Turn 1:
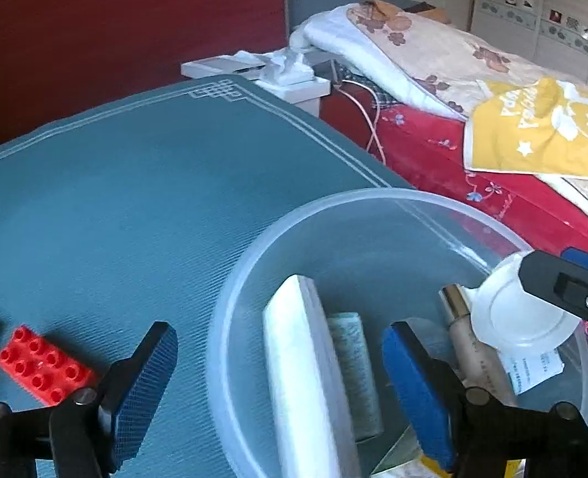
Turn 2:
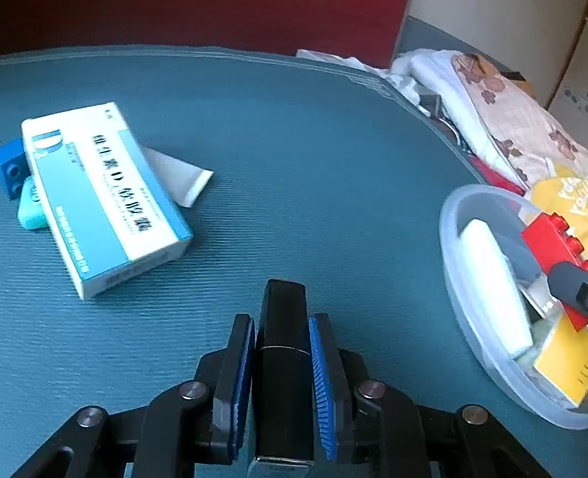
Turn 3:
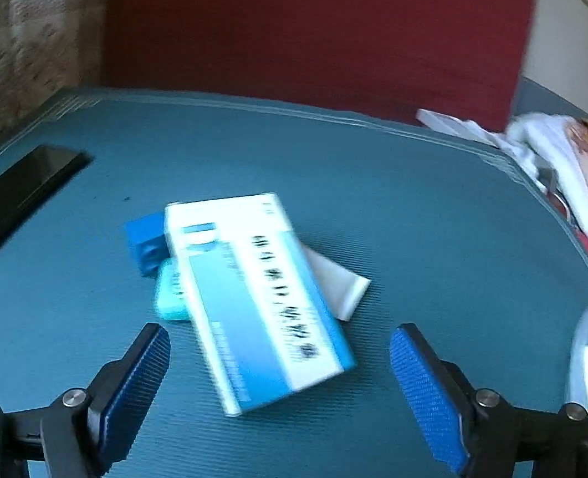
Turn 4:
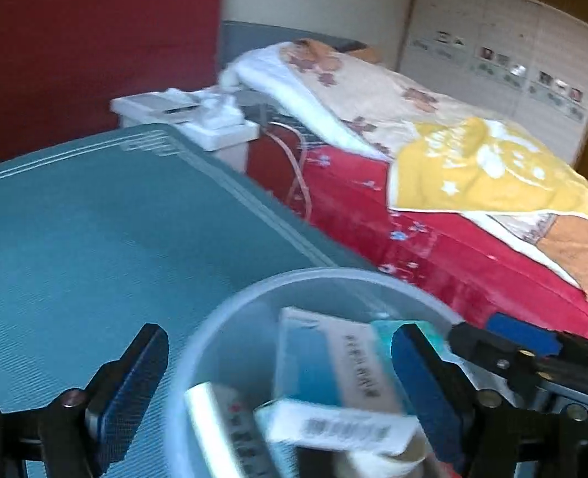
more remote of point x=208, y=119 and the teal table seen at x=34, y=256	Point x=208, y=119.
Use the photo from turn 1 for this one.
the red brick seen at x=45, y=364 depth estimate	137 millimetres.
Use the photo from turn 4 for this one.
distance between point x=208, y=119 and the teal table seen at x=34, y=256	663 millimetres.
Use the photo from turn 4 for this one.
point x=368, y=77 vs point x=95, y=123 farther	Point x=368, y=77.
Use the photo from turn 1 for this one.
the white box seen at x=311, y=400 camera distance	127 millimetres.
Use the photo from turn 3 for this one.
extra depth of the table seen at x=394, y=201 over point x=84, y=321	151 millimetres.
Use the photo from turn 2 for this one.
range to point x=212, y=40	1022 millimetres.
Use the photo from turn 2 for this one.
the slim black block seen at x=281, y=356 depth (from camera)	104 millimetres.
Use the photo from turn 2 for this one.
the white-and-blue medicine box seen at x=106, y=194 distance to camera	150 millimetres.
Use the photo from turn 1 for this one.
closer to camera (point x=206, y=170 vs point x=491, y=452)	Point x=491, y=452.
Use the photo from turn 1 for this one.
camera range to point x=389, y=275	219 millimetres.
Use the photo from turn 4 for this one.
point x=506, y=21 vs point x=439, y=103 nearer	Point x=439, y=103.
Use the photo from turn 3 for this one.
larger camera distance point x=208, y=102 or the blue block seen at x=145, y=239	Point x=208, y=102.
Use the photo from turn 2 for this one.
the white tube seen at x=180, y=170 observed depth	211 millimetres.
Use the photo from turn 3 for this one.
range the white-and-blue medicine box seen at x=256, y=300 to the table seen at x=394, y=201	203 millimetres.
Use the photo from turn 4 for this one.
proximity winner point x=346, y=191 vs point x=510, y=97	Point x=346, y=191.
